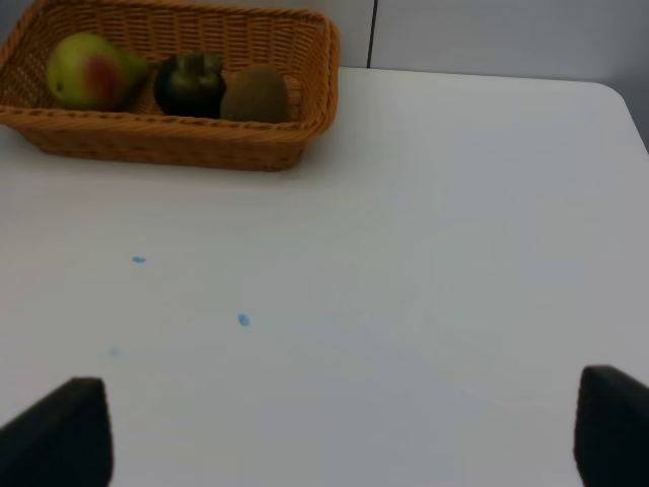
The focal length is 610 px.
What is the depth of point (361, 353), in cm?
45.6
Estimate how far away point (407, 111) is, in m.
0.675
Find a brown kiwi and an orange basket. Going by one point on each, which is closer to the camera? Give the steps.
Brown kiwi: pixel (256, 96), depth ≈ 55.4 cm
Orange basket: pixel (296, 41), depth ≈ 65.2 cm
Depths: 55.4 < 65.2
Closer: brown kiwi
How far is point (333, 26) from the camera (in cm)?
62.4
